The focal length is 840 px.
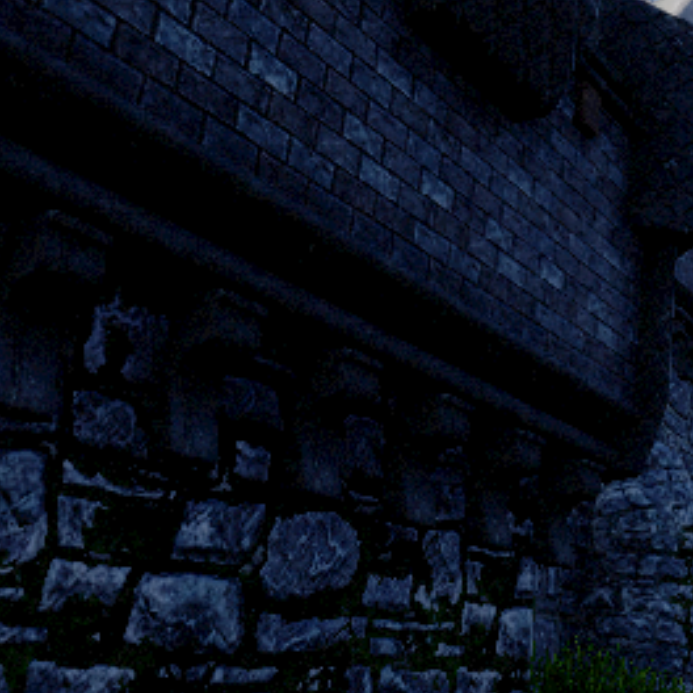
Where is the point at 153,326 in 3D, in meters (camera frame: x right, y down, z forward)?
(-0.98, -0.10, 4.14)

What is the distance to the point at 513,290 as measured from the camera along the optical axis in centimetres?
606

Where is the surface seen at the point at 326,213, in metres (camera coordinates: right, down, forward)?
(-0.14, -0.69, 4.53)

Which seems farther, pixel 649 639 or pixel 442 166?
pixel 649 639

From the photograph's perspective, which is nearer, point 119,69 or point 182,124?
point 119,69

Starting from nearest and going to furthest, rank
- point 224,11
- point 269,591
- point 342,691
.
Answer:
point 224,11, point 269,591, point 342,691

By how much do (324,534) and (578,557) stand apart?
399 inches

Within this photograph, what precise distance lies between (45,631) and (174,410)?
1.19 meters

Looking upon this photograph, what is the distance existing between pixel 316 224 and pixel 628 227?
4121 mm

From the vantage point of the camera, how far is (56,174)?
3.26 meters

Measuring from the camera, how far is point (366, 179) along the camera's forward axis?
4825 millimetres

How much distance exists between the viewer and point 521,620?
22.5 ft

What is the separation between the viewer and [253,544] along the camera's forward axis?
4.60 meters

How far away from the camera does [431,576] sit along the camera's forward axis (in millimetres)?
5948

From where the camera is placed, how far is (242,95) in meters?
4.08

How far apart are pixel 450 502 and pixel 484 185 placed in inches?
85.9

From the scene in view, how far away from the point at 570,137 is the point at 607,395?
6.45 ft

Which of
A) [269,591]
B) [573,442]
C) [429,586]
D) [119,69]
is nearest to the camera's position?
[119,69]

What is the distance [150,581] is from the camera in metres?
4.01

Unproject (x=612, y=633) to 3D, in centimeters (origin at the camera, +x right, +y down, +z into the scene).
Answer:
(386, 439, 1388)

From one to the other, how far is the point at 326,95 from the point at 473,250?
158 cm

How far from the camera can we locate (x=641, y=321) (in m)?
7.72

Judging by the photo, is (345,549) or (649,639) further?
(649,639)
